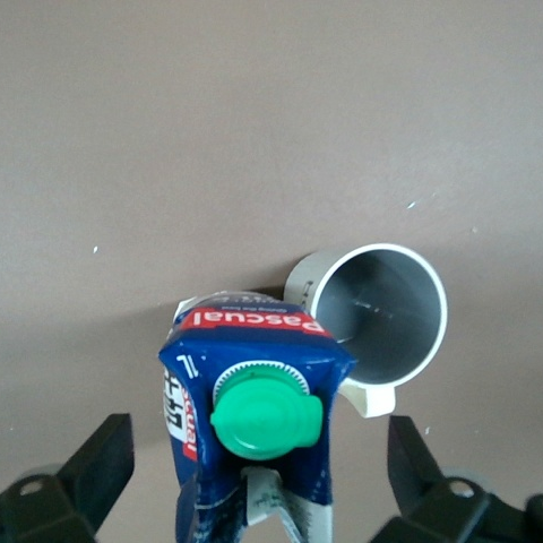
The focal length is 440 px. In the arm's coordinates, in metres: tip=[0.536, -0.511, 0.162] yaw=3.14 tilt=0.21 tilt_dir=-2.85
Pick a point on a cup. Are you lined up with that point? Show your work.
Cup: pixel (380, 311)
Going straight down, the gripper lands at: (260, 442)
Gap right in the image ≈ 0.111 m
Gap up in the image ≈ 0.030 m
Image right, in the arm's axes = (cos(yaw), sin(yaw)) = (cos(3.14), sin(3.14)) = (-1.000, 0.002)
Image up, in the arm's axes = (-sin(yaw), cos(yaw)) = (-0.002, -1.000)
Move = gap right * image right + gap up * image up = 0.111 * (-1.000, 0.002) + 0.030 * (-0.002, -1.000) = (-0.111, -0.030) m
Goal = tip + move = (0.536, -0.511) + (-0.111, -0.030) = (0.425, -0.541) m
Distance to move = sqrt((-0.111)^2 + (-0.030)^2) = 0.115 m
Lined up (within 0.02 m)? 0.115 >= 0.02, so no
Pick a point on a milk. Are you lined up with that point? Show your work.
Milk: pixel (261, 386)
Going straight down, the gripper lands at: (260, 442)
Gap right in the image ≈ -0.004 m
Gap up in the image ≈ 0.033 m
Image right, in the arm's axes = (cos(yaw), sin(yaw)) = (cos(3.14), sin(3.14)) = (-1.000, 0.002)
Image up, in the arm's axes = (-sin(yaw), cos(yaw)) = (-0.002, -1.000)
Move = gap right * image right + gap up * image up = -0.004 * (-1.000, 0.002) + 0.033 * (-0.002, -1.000) = (0.004, -0.033) m
Goal = tip + move = (0.536, -0.511) + (0.004, -0.033) = (0.540, -0.544) m
Distance to move = sqrt(0.004^2 + (-0.033)^2) = 0.033 m
Lined up (within 0.02 m)? 0.033 >= 0.02, so no
